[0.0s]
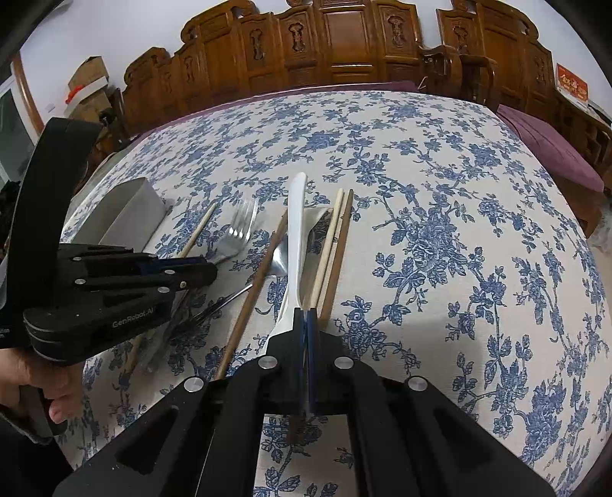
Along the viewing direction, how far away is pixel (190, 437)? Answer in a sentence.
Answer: It's 1.8 in away.
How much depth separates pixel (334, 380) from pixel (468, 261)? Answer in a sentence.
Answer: Pixel (468, 261) sits 3.0 in further back.
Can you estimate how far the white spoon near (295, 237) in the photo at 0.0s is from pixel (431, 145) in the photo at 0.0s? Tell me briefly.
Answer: Just about 9.5 in.
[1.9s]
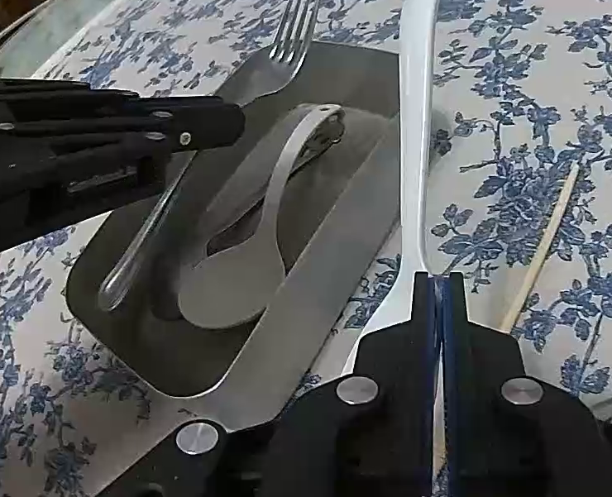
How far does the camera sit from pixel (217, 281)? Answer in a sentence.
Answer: It's about 10.1 in away.
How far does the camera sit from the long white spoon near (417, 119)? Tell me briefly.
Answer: Around 5.4 in.
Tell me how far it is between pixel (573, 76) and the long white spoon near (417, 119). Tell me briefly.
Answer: About 8.3 in, straight-line.
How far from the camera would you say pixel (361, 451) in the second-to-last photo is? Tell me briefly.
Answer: Approximately 1.7 in.
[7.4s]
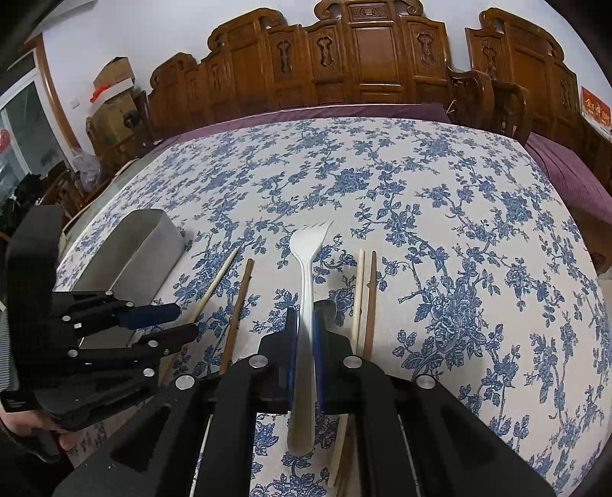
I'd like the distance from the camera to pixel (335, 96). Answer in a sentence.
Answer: I'd estimate 37.1 in.
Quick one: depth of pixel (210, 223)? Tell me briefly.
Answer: Somewhere near 11.6 in.
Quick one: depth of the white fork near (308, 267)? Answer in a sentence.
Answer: The white fork near (308, 267) sits about 5.1 in away.
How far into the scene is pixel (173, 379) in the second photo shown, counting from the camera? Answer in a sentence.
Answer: Its depth is about 10.3 in.
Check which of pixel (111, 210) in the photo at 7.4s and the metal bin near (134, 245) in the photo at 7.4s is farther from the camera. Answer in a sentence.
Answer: That would be pixel (111, 210) in the photo at 7.4s.
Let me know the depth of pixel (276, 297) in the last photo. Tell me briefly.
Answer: Approximately 7.9 in.
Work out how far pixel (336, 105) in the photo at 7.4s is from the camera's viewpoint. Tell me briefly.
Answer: Looks like 36.2 in.
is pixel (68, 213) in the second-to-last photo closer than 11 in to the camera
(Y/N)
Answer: Y
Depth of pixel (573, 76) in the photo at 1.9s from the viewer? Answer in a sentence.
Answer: It's 11.0 in away.
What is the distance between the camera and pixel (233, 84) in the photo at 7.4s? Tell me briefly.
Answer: Maybe 42.1 in.
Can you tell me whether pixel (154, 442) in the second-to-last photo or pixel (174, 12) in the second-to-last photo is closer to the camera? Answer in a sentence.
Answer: Pixel (154, 442) in the second-to-last photo is in front.
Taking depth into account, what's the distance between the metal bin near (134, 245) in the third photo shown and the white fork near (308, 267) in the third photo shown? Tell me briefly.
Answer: Roughly 12.6 in.
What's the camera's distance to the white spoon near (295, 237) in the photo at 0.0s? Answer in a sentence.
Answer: The white spoon near (295, 237) in the photo at 0.0s sits about 5.7 in away.
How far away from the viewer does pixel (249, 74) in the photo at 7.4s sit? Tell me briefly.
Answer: Estimated at 39.6 in.
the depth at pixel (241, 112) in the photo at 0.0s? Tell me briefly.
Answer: 18.8 in or so.
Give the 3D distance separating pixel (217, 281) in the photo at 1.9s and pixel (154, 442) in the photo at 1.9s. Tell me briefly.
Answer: About 3.7 in, straight-line.
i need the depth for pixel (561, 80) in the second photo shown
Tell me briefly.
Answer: Close to 11.1 in.
